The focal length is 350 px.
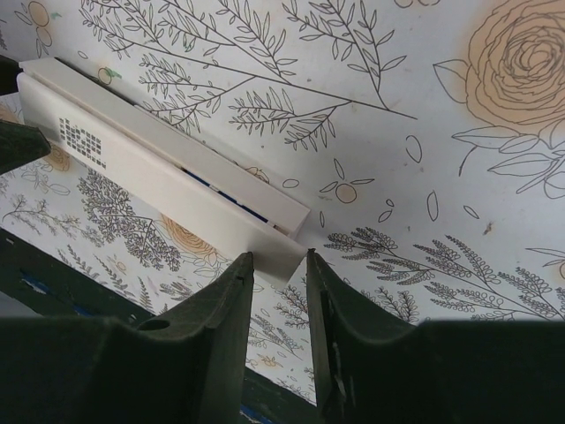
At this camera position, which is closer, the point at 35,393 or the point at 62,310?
the point at 35,393

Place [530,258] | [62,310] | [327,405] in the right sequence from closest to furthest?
[327,405] → [530,258] → [62,310]

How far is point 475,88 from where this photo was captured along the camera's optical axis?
4.32 inches

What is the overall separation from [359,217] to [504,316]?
7.4cm

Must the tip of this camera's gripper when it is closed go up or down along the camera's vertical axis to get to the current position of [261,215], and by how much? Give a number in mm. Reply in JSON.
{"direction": "up", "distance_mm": 19}

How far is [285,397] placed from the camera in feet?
0.841

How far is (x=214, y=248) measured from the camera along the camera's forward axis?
0.202m

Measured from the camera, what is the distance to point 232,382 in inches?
3.47

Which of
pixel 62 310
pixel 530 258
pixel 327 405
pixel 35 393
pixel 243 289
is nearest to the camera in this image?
pixel 35 393

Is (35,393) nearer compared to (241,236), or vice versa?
(35,393)

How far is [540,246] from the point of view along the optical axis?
12.6 cm

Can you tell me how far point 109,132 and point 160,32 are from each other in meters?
0.048

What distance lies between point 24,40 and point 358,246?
0.203 metres

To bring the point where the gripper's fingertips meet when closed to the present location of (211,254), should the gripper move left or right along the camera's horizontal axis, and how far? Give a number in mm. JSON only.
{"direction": "left", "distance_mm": 41}

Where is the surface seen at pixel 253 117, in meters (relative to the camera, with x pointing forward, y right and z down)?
(0.148, -0.012, -0.042)

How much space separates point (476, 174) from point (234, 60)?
10.2 centimetres

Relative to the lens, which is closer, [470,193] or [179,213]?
[470,193]

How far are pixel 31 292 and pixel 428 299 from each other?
1.285ft

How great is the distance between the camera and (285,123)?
143 millimetres

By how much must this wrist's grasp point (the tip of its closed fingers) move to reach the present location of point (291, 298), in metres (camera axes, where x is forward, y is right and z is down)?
(0.047, 0.006, 0.027)

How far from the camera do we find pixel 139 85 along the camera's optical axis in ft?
0.540

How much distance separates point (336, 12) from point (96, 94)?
0.382ft

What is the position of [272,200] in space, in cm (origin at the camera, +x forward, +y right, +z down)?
(15.4, -0.5, -0.7)

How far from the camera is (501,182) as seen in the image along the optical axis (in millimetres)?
120

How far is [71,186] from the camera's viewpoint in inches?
9.10

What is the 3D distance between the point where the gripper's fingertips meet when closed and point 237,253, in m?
0.019

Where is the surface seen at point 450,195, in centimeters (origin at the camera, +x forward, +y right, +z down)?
(13.0, 6.3, -0.8)
